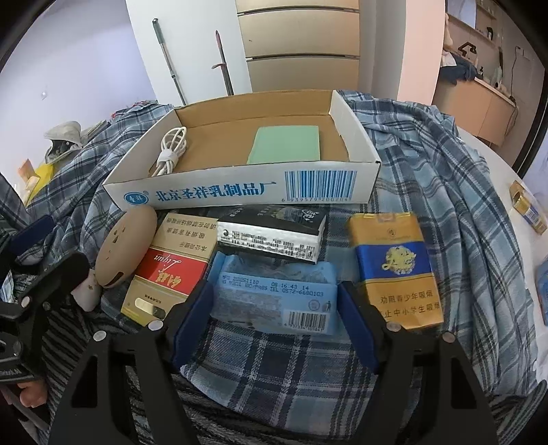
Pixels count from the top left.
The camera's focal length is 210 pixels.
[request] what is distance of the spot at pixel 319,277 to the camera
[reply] Somewhere near 110 mm.
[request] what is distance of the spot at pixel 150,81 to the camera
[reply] Somewhere near 1180 mm.
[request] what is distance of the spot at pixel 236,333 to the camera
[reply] Somewhere near 120 mm.
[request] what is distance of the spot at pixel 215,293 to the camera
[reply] Somewhere near 109 mm.
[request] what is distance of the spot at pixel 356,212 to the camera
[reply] Somewhere near 163 mm.
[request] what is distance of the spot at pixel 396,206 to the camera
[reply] Somewhere near 163 mm.
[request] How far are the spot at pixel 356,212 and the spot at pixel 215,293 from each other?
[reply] About 124 mm.
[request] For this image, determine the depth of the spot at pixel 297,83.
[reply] It's roughly 815 mm from the lens.
